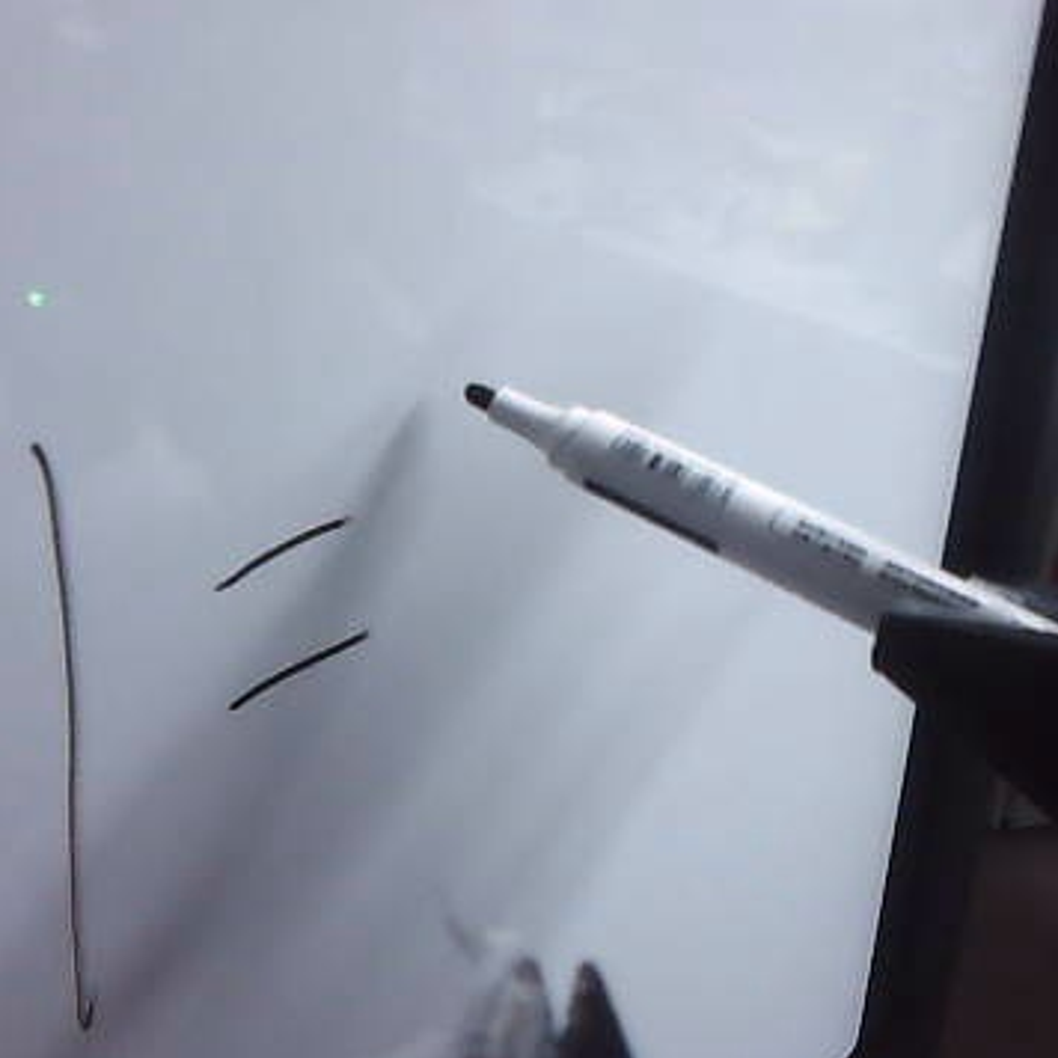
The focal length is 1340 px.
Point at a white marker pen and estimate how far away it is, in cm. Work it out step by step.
Pixel: (729, 515)
Edges: (741, 562), (773, 492)
Apparent span = √((773 − 741)² + (562 − 492)²) = 77 px
True span ≈ 1.4 cm
Distance = focal length × true span ÷ apparent span = 1340 × 1.4 ÷ 77 = 24.4 cm
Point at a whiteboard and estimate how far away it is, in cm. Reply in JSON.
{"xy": [182, 117], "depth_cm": 21.0}
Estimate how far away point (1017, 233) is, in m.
0.39
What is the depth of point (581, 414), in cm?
25.1
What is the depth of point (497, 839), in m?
0.33
